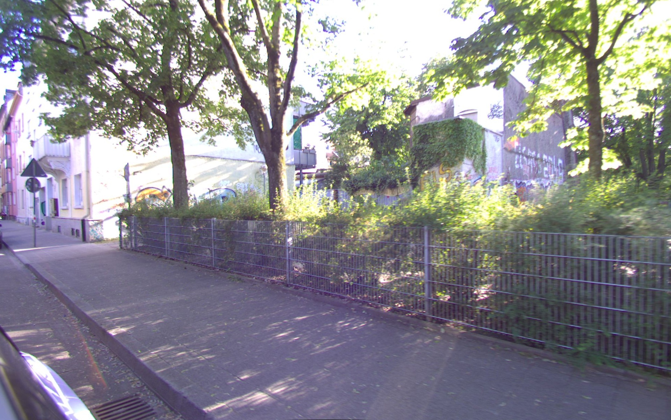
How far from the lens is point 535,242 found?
3438 millimetres

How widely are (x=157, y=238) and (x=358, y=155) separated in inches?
644

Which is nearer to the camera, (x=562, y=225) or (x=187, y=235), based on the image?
(x=562, y=225)

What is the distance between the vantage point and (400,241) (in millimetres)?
4352

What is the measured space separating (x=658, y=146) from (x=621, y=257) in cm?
4513

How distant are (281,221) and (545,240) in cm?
401

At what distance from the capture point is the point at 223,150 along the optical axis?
19155 millimetres

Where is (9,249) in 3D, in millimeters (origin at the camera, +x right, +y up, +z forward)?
(-13024, -1603, 14141)

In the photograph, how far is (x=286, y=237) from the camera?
244 inches

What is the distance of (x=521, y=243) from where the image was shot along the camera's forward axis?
340 cm

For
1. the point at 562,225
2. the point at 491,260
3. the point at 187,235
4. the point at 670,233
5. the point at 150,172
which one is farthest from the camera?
the point at 150,172

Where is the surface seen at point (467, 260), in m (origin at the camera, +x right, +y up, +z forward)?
(1.82, -0.66, 4.64)

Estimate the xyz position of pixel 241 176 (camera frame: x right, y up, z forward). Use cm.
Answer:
(-504, 179, 1988)

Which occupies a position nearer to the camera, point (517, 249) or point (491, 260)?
point (517, 249)

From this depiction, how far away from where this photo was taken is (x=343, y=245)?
5.02 meters

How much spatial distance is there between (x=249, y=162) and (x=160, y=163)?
4.89 m

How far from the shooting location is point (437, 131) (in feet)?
50.8

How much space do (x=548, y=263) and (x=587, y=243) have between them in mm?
399

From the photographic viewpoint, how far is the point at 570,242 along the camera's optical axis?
3160 mm

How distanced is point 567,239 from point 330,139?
26.6 meters

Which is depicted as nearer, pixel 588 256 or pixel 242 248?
pixel 588 256

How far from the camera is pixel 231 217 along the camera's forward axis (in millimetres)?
6911

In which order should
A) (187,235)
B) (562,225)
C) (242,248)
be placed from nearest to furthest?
(562,225) → (242,248) → (187,235)
